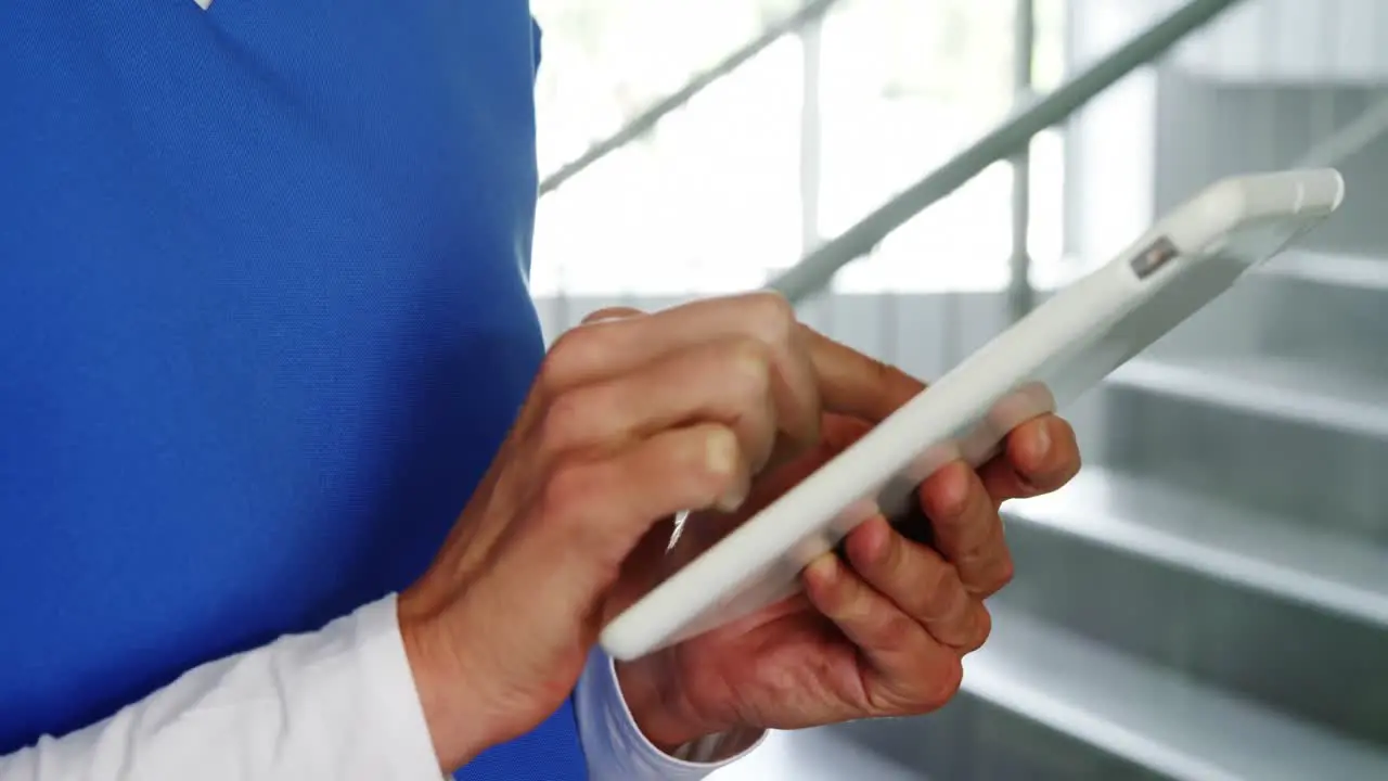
How far is the spot at pixel [618, 444] from the white tablet near [990, 398]?

About 10.1 centimetres

How far is the spot at pixel [211, 399] from the spot at pixel [326, 74]?

About 11.6 centimetres

Find the depth of the spot at pixel [618, 444].

About 61.2 centimetres

Which is at a greater distance from the camera, the spot at pixel [326, 74] or the white tablet?

The spot at pixel [326, 74]

How far away does the spot at pixel [211, 399] sit from the point where this was shot?

About 68.8 centimetres

Is distance camera to the spot at pixel [482, 143] smaller than 130 centimetres? Yes or no?

Yes

